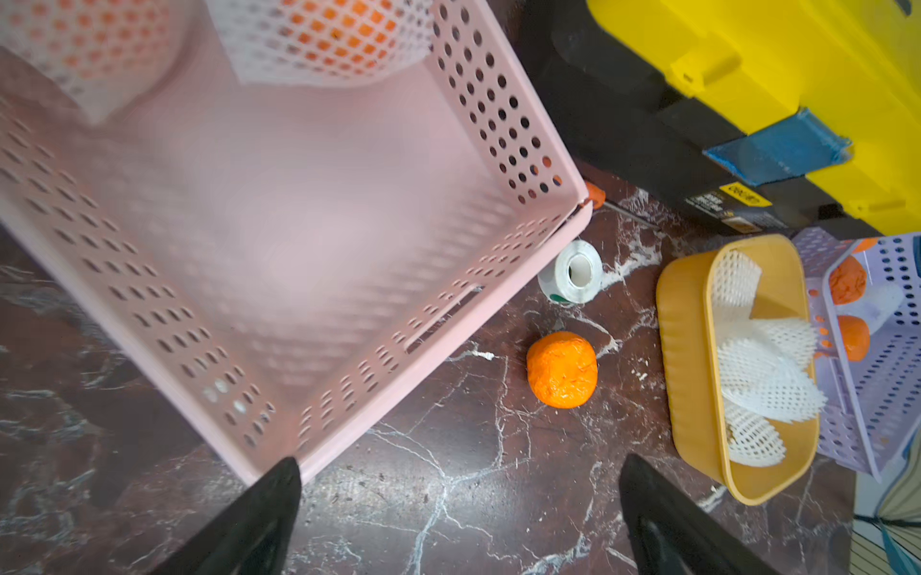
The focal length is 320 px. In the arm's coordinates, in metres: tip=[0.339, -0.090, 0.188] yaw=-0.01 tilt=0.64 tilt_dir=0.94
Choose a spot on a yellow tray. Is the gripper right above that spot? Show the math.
Yellow tray: at (682, 357)
Where the gripper would land: (395, 391)
Offset right in the picture ≈ 0.304 m
Offset up in the picture ≈ -0.010 m (measured parallel to the ground, though from here the point appears above the landing spot)
Picture right, in the arm's axes = (cos(yaw), sin(yaw)) = (cos(-0.01), sin(-0.01)) = (1.000, -0.010)
Picture up, in the arm's axes = (-sin(yaw), cos(yaw)) = (0.010, 1.000)
Move = offset right × picture right + offset up × picture up = 0.304 × (1.000, -0.010) + (-0.010) × (0.010, 1.000) = (0.304, -0.013) m
New position = tip + move = (0.339, -0.090) + (0.304, -0.013) = (0.643, -0.103) m
Distance to move = √(0.304² + (-0.013)²) = 0.304 m
Lined up (within 0.02 m)? 0.304 ≥ 0.02, so no
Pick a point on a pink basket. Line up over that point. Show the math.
Pink basket: at (499, 120)
Where the gripper would land: (395, 391)
Offset right in the picture ≈ 0.083 m
Offset up in the picture ≈ 0.172 m
Picture right, in the arm's axes = (cos(yaw), sin(yaw)) = (cos(-0.01), sin(-0.01)) = (1.000, -0.010)
Picture up, in the arm's axes = (-sin(yaw), cos(yaw)) = (0.010, 1.000)
Move = offset right × picture right + offset up × picture up = 0.083 × (1.000, -0.010) + 0.172 × (0.010, 1.000) = (0.085, 0.171) m
New position = tip + move = (0.339, -0.090) + (0.085, 0.171) = (0.424, 0.081) m
Distance to move = √(0.085² + 0.171²) = 0.191 m
Already lined up (within 0.02 m)? 0.191 ≥ 0.02, so no
